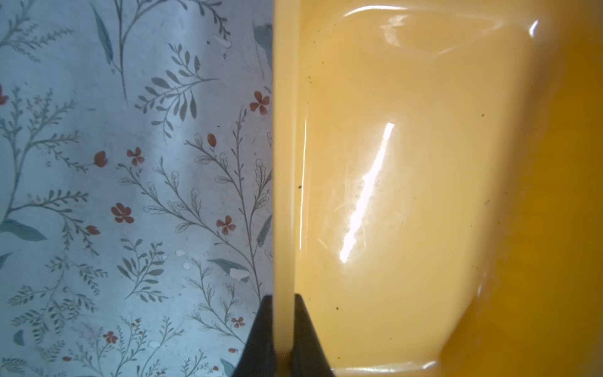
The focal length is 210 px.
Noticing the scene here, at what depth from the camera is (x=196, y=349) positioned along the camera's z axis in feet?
0.644

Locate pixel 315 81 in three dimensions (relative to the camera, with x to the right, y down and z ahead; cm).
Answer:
(1.3, -5.4, 11.6)

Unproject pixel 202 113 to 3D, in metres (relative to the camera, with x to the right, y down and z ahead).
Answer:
(-0.057, -0.044, 0.135)

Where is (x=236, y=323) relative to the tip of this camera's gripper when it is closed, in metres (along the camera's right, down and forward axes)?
(-0.047, 0.062, 0.089)

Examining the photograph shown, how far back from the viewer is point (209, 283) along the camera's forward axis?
17.4cm

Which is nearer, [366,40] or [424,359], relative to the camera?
[366,40]

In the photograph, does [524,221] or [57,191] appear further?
[57,191]

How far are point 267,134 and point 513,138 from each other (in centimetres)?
14.9

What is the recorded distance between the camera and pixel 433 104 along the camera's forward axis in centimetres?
11.8

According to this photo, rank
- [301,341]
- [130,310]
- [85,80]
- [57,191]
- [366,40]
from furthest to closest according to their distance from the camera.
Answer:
[130,310]
[57,191]
[85,80]
[366,40]
[301,341]

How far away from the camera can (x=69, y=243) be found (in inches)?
6.74

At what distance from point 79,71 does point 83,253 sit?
0.434ft

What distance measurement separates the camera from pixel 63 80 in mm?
134

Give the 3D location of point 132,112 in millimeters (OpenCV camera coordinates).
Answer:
(-104, -46, 138)

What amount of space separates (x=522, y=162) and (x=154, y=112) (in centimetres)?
23.1

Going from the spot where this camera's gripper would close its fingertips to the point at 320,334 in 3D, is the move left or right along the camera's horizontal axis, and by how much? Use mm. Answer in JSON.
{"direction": "right", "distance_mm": 22}

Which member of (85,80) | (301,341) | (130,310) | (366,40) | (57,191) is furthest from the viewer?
(130,310)

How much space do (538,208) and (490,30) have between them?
10.0 centimetres

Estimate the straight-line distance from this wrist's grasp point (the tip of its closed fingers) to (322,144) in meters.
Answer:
0.081

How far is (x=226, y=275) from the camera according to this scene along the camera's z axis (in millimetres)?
171

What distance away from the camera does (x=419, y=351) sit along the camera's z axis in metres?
0.171

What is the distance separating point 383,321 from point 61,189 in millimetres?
258

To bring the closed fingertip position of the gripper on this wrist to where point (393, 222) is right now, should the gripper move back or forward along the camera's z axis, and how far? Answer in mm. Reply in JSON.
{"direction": "forward", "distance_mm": 39}

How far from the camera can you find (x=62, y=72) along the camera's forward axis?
0.133 meters

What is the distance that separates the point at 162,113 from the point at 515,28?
0.206 m

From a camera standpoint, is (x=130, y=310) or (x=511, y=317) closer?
(x=511, y=317)

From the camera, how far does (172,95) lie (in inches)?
5.24
